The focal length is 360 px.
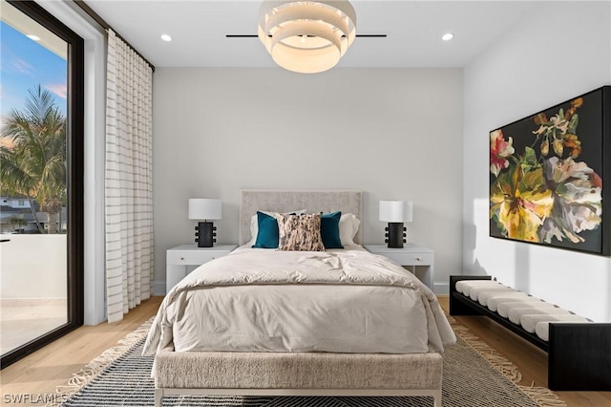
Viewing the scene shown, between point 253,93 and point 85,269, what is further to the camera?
point 253,93

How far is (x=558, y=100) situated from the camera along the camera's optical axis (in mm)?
2703

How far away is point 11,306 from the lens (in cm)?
246

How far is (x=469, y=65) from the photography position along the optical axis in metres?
4.14

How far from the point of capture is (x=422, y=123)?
4285mm

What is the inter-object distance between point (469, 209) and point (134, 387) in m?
3.69

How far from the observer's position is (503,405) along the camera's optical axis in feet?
6.37

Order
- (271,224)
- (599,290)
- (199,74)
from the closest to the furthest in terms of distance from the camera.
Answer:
(599,290)
(271,224)
(199,74)

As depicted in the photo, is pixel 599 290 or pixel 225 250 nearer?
pixel 599 290

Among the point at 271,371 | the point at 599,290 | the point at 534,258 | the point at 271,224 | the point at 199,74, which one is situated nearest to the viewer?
the point at 271,371

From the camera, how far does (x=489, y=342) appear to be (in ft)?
9.39

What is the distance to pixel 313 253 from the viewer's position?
109 inches

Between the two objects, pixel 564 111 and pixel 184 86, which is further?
pixel 184 86

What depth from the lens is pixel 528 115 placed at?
3064mm

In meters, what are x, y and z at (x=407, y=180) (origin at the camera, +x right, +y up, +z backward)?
(1.22, 0.28, -4.29)

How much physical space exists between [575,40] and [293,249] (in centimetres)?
267

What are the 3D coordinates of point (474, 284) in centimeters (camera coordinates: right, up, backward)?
(157, -75, -330)

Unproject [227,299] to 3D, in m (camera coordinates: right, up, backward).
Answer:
(-0.41, -0.50, -1.87)

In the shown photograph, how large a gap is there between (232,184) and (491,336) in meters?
3.05

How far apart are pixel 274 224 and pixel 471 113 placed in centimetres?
259

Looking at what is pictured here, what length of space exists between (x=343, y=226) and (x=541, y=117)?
202 centimetres

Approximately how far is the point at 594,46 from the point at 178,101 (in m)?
3.93

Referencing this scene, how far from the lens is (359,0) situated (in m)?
2.86
